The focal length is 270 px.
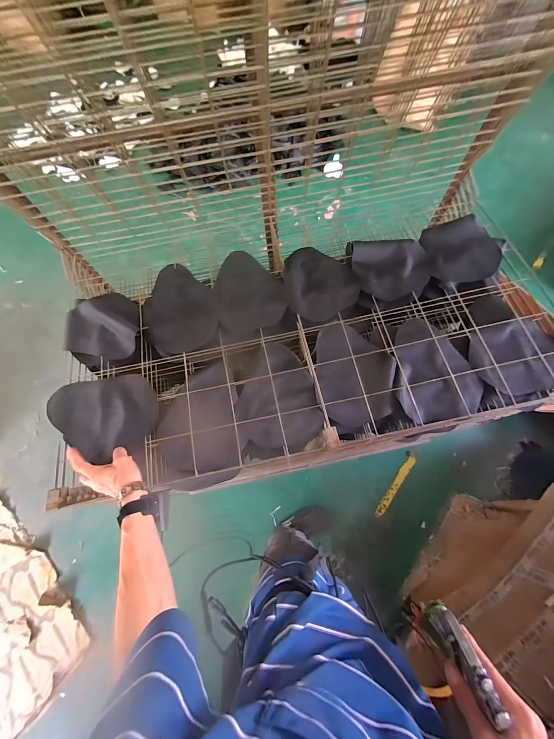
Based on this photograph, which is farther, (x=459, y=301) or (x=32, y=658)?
(x=32, y=658)

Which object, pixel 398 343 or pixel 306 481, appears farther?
pixel 306 481

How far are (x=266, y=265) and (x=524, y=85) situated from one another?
771 millimetres

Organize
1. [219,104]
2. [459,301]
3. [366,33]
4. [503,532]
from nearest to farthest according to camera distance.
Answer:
[366,33] → [219,104] → [459,301] → [503,532]

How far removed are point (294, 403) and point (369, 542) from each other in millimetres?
1107

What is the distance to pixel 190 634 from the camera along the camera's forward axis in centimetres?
27.9

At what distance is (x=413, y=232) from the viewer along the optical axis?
0.877 metres

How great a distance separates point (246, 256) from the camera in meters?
0.764

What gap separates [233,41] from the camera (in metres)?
0.497

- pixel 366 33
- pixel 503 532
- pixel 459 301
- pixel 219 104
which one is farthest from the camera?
pixel 503 532

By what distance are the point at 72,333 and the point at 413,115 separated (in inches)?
39.96

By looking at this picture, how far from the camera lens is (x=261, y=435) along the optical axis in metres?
0.612

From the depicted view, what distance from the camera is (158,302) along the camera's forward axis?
0.725 metres

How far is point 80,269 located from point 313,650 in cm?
106.5

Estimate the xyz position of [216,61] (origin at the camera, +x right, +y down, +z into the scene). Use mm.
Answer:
(-117, -598, 520)

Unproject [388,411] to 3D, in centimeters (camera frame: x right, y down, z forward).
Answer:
(24.9, 9.5, 59.9)

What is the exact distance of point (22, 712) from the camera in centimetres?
121.6

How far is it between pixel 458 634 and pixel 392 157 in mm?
984

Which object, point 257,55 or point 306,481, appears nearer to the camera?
point 257,55

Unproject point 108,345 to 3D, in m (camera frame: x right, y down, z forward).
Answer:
(-0.440, -0.062, 0.698)

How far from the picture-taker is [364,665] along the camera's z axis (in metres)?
0.356

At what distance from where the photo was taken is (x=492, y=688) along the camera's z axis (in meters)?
0.299

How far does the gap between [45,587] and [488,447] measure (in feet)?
7.823
